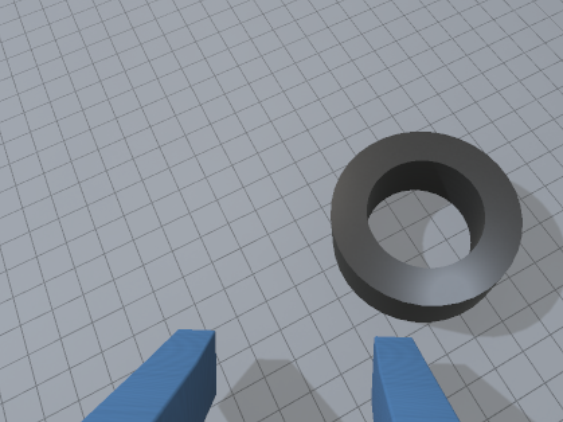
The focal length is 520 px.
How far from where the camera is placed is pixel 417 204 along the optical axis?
15.9 cm

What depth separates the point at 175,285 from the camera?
15.8 cm

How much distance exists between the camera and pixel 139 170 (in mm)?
176

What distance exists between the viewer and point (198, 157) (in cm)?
17.5

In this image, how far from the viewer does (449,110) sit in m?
0.172

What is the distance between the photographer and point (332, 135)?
0.568 ft

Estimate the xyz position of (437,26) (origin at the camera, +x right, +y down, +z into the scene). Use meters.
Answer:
(0.059, -0.070, 0.188)

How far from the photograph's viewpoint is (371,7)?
0.195 metres

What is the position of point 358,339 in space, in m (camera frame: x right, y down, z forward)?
(0.022, 0.036, 0.144)

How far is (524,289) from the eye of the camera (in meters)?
0.144

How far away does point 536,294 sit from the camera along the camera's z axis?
143mm

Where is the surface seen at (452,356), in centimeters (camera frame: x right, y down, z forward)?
(4.7, 4.0, 13.9)
